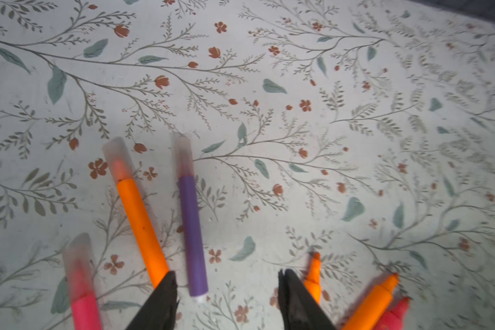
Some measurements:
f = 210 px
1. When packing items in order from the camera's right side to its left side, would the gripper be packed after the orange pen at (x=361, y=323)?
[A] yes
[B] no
A
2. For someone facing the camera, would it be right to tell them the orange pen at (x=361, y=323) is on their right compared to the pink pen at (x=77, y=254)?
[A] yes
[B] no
B
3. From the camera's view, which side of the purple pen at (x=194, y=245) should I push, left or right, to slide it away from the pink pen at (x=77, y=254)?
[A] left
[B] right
A
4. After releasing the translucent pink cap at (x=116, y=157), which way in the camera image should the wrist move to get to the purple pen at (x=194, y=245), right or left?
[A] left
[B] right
B
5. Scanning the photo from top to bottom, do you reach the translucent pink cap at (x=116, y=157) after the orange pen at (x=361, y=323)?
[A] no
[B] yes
A
